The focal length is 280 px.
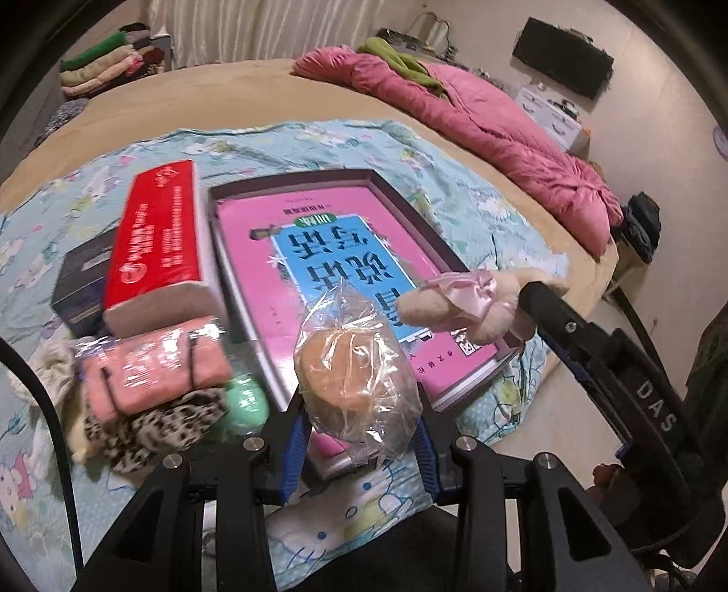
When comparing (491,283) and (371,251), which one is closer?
(491,283)

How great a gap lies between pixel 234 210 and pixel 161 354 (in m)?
0.208

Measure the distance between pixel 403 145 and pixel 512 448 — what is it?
3.013ft

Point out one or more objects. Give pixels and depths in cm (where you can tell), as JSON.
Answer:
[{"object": "green ball", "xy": [248, 401], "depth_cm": 15.6}, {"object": "leopard-print cloth", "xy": [154, 428], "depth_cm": 10.7}, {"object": "cream cloth", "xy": [45, 369]}, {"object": "red tissue pack", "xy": [154, 242], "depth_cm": 14.2}, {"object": "clear plastic bag", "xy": [357, 380]}, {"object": "dark box", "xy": [84, 278]}]

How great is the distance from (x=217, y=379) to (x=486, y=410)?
226 millimetres

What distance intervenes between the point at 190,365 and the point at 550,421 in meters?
1.131

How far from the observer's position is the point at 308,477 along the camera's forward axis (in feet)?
0.502

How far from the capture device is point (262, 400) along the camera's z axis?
0.161m

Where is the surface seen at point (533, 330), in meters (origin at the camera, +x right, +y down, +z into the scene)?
(0.099, 0.007, 0.138)

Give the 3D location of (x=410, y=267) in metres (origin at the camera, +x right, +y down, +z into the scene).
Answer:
(0.054, -0.057, 0.304)

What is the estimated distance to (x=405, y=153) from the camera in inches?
19.21

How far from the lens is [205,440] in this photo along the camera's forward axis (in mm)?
121

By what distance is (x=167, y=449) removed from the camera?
0.107 metres

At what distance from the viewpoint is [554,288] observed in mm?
126

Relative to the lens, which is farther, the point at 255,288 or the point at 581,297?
the point at 581,297

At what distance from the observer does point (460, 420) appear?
0.222 m

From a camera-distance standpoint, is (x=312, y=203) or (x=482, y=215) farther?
(x=482, y=215)

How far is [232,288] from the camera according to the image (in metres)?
0.217
